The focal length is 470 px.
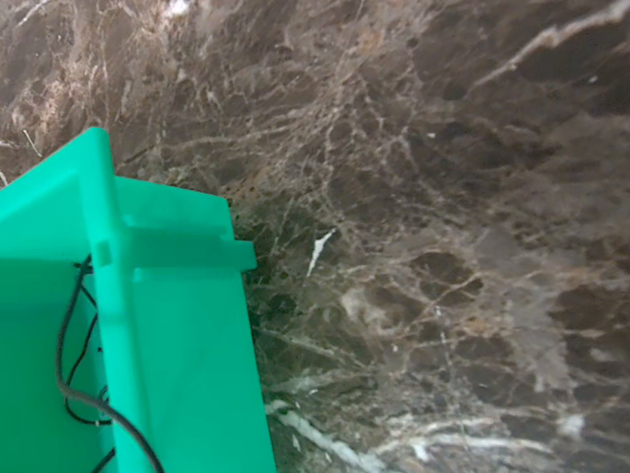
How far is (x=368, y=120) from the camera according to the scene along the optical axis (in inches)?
6.85

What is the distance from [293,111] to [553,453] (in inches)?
4.99

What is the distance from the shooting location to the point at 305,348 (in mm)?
179

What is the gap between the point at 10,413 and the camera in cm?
17.4

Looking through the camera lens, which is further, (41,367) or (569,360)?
(41,367)

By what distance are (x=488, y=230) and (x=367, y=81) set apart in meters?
0.060

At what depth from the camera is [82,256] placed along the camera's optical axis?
0.716ft

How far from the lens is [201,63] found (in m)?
0.206

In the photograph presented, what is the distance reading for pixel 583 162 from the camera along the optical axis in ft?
0.492

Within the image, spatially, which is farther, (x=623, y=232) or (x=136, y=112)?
(x=136, y=112)

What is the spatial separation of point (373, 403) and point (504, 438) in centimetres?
3.6

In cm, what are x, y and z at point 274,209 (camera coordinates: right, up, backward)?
(-1.7, 1.0, -18.7)

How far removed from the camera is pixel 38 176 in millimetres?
133

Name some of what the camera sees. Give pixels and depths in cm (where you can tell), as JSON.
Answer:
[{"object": "green bin", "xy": [187, 341], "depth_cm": 14.1}, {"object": "black cable", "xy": [138, 436]}]

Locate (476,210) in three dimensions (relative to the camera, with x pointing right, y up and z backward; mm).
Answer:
(44, 7, -159)

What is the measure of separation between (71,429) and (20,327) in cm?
5.3

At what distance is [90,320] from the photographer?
0.222 meters

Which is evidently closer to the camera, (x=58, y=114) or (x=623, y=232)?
(x=623, y=232)
